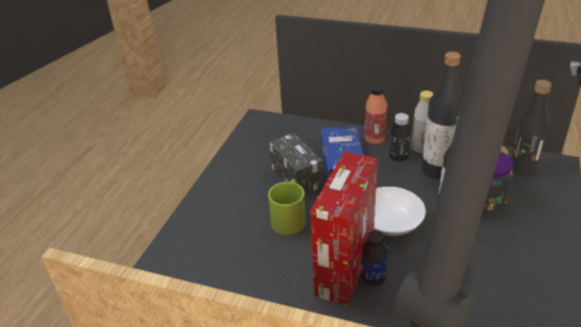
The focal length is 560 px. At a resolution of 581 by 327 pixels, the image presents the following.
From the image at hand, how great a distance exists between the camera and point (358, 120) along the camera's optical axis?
1826 millimetres

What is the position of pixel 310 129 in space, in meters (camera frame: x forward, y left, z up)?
(1.494, -0.054, 0.090)

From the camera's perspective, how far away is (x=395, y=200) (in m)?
1.234

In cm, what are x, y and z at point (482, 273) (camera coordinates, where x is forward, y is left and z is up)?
(108.1, -36.7, -21.1)

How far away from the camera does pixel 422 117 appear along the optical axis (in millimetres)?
1328

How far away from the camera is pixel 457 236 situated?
70.3 cm

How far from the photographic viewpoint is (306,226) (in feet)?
3.961

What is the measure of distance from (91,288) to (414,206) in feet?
2.171

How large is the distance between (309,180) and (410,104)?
0.599 metres

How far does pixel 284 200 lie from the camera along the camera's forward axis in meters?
1.228

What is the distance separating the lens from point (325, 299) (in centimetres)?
105.3

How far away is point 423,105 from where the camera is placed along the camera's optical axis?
1.318m

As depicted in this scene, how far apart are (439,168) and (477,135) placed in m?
0.665

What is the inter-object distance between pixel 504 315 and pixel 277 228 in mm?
464

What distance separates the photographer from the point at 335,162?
131.1 cm

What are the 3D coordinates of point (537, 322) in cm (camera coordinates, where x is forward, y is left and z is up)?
(99.1, -43.3, -27.7)
